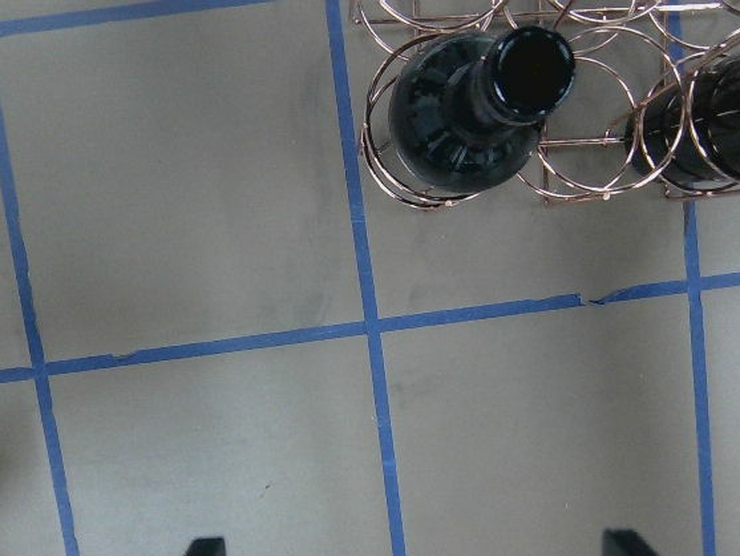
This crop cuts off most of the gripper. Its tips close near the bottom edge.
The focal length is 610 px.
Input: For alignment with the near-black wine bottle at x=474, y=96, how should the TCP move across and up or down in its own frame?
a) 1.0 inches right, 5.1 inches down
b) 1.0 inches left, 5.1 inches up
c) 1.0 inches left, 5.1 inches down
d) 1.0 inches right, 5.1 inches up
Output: d
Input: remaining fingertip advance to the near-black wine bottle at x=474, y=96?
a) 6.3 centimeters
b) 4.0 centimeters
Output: a
